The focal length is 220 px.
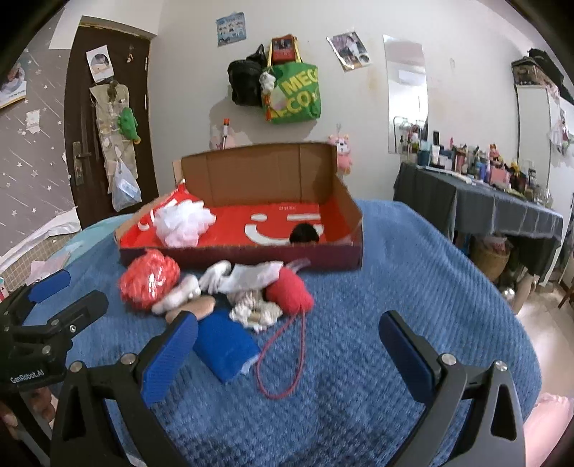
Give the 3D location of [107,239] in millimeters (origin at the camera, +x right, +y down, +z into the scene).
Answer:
(-428, -25, 393)

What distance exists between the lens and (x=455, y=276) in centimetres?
22.5

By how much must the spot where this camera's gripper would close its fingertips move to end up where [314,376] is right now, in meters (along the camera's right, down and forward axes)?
(0.019, 0.058, 0.015)

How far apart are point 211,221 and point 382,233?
28.3cm

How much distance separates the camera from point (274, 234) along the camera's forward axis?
35.8 cm

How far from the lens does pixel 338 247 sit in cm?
23.8

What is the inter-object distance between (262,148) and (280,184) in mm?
90

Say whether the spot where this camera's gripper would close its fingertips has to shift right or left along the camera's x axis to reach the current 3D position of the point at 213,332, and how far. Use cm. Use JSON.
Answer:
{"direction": "left", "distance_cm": 6.5}

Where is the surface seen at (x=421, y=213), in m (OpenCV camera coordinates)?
(0.696, -0.184, 0.982)

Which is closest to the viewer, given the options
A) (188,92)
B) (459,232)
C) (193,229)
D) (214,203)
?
(193,229)

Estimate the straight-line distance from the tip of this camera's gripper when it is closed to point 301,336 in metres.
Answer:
0.07

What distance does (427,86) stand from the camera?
0.93 m

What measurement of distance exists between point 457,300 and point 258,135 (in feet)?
4.59

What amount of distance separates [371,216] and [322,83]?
1.15m

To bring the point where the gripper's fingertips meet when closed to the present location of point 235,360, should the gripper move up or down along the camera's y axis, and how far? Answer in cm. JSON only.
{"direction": "down", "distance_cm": 4.7}

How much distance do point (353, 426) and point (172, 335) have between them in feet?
0.40

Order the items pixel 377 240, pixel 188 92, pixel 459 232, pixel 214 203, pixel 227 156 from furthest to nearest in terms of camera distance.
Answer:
pixel 188 92 > pixel 459 232 > pixel 214 203 > pixel 227 156 > pixel 377 240

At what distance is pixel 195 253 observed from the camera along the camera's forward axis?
254mm

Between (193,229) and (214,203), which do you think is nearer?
(193,229)

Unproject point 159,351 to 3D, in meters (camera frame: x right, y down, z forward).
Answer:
(-0.050, 0.040, 0.069)

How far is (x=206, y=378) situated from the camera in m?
0.14

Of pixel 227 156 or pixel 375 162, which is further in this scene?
pixel 375 162

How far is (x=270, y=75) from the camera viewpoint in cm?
91.7

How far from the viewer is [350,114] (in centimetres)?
114.0

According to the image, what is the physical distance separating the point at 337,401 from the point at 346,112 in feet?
4.69

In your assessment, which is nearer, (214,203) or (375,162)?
(214,203)

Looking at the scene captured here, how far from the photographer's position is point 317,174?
1.476ft
